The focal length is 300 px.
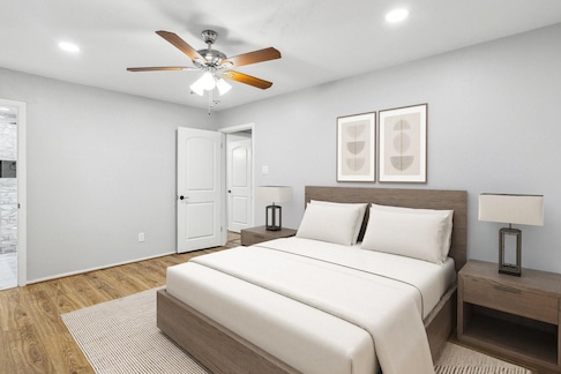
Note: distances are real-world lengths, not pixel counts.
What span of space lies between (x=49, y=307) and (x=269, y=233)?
2.40 meters

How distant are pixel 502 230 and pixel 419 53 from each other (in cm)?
176

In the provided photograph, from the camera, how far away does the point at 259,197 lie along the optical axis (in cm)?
405

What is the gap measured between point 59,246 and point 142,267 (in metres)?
1.03

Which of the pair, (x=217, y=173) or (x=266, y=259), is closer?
(x=266, y=259)

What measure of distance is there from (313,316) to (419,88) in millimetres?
2587

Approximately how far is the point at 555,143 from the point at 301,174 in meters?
2.54

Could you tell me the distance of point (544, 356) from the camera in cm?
212

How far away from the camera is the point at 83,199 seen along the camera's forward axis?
3.82 meters

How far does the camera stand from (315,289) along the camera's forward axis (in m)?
1.85

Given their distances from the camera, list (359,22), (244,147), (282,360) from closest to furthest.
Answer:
(282,360), (359,22), (244,147)

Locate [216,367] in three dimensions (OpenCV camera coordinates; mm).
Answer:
(-403, 1124, 1863)

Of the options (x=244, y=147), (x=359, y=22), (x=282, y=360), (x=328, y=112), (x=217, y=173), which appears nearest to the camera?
(x=282, y=360)

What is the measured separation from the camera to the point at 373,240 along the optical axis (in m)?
2.85

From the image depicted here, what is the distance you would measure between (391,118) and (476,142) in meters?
0.83

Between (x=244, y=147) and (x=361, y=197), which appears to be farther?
(x=244, y=147)

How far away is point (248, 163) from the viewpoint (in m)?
6.65

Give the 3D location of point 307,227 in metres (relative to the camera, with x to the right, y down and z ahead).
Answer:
(0.30, 0.46, 3.39)

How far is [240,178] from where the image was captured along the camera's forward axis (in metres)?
6.77

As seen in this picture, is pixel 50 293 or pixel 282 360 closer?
pixel 282 360

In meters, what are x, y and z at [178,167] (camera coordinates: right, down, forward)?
(-1.65, -0.31, 4.74)

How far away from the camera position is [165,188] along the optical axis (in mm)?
4667

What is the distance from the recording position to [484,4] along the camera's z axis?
2.12m
